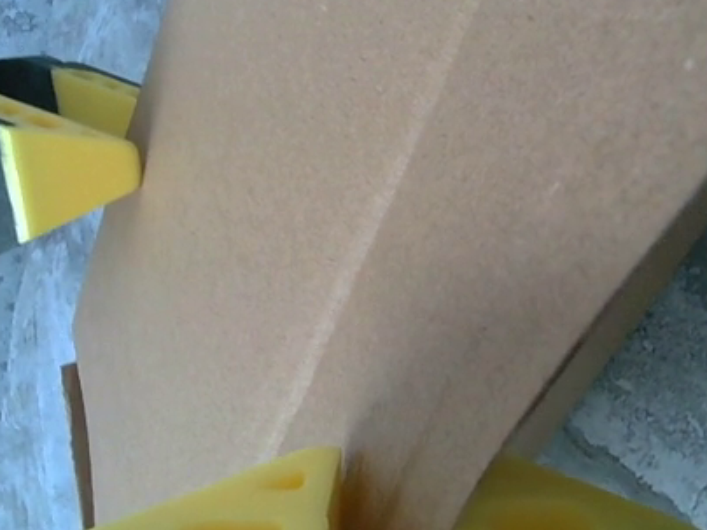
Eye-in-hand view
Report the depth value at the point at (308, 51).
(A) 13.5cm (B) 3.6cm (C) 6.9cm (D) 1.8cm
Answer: (A)
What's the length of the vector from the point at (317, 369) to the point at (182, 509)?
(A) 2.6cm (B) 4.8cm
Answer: (B)
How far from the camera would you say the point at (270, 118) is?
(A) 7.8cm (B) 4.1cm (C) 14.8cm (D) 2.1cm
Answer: (C)
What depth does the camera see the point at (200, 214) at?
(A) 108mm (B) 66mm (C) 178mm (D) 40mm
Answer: (C)
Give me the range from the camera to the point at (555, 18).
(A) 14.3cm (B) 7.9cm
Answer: (B)
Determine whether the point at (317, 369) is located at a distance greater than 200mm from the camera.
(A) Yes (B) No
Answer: (B)
